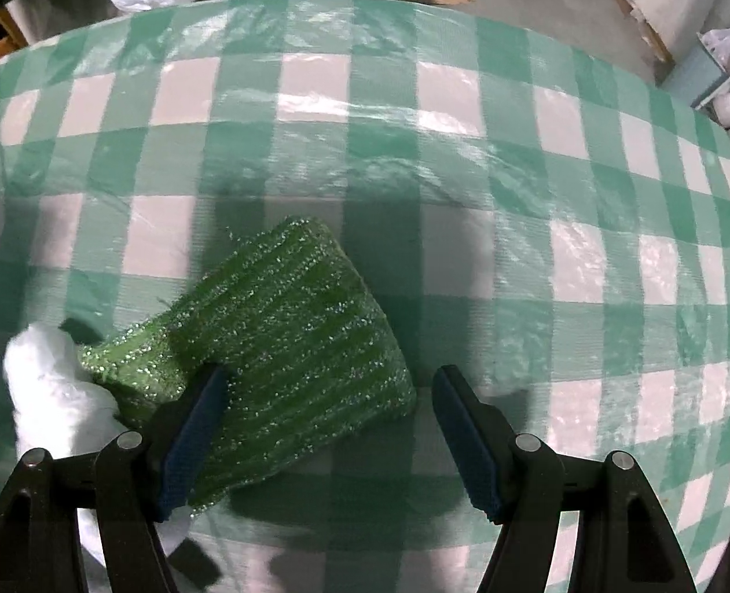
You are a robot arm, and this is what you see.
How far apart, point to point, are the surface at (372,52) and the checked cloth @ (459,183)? 7.0 centimetres
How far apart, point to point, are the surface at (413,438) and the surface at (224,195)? 11.7 centimetres
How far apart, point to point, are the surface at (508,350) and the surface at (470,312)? 2.2 centimetres
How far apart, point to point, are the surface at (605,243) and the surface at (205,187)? 17.8 centimetres
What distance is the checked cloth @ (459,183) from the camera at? 13.6 centimetres
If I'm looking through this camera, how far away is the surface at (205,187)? 12.6 centimetres
